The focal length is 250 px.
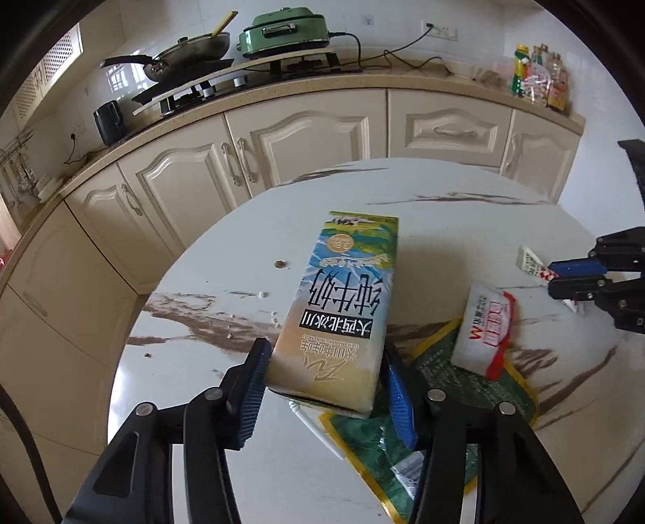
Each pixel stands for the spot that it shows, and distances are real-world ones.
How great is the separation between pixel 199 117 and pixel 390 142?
0.46m

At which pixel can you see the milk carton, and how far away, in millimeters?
[343,306], 105 millimeters

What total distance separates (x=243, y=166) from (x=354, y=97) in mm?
316

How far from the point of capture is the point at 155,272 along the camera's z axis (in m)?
0.85

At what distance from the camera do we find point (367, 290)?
0.352ft

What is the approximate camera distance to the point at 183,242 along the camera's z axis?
0.75m

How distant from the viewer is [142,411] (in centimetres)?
6.3

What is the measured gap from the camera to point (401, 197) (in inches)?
7.13

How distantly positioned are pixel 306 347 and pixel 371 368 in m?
0.03

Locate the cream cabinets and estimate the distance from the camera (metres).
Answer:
(306, 133), 0.509 metres

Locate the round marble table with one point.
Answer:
[193,362]

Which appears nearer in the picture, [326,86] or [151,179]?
[326,86]

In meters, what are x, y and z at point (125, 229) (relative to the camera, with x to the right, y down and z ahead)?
(-0.695, -0.192, 0.668)

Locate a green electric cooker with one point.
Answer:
(281, 34)

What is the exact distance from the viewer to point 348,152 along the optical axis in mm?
554

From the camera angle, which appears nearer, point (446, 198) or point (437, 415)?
point (437, 415)

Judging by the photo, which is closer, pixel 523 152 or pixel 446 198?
pixel 446 198

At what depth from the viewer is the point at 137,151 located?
472 millimetres

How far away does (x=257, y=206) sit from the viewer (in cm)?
19.6

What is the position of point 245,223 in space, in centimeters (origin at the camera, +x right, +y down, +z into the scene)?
(-6.1, -4.7, 18.5)

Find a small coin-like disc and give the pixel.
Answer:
(279, 264)

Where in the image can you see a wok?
[186,56]

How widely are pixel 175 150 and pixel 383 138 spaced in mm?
517
